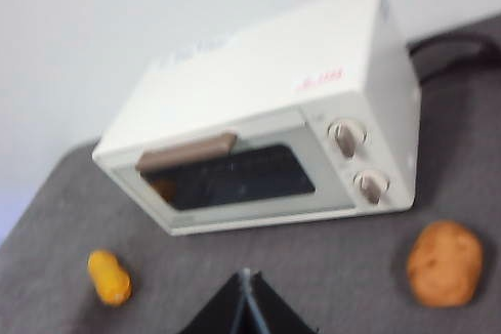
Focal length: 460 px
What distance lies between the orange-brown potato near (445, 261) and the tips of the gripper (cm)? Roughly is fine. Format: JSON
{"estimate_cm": 34}
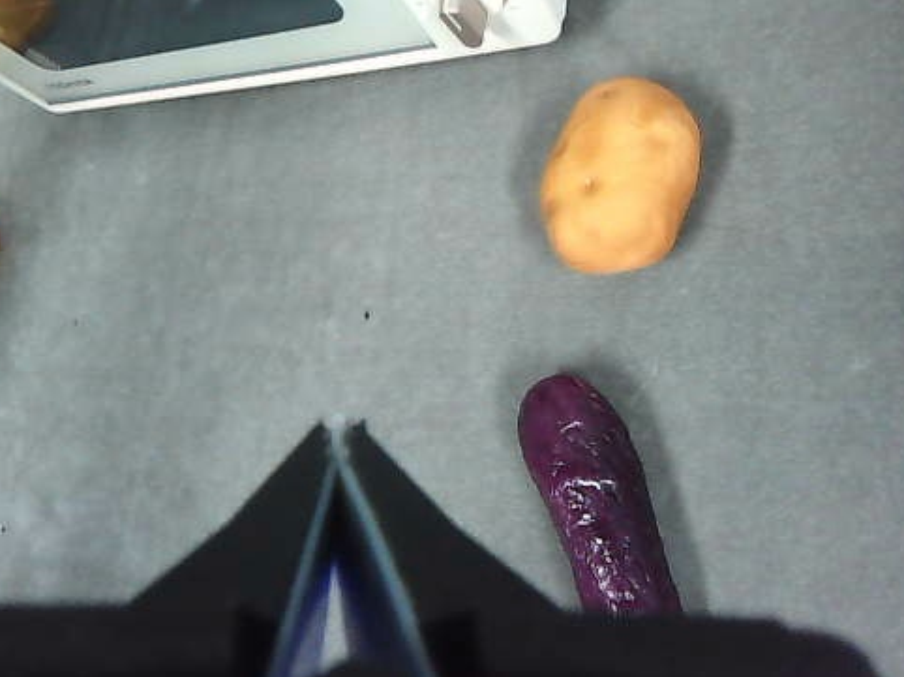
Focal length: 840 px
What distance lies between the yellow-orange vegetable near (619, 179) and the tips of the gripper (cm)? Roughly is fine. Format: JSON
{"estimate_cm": 26}
